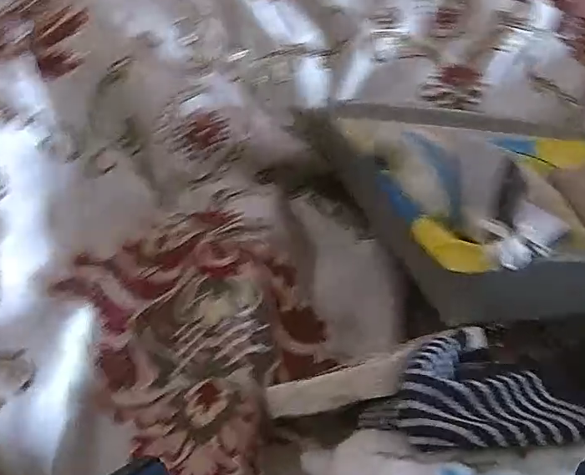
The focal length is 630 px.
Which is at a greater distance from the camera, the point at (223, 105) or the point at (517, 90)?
The point at (517, 90).
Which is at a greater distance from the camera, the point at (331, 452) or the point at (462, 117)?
The point at (462, 117).
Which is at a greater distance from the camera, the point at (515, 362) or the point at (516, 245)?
The point at (516, 245).
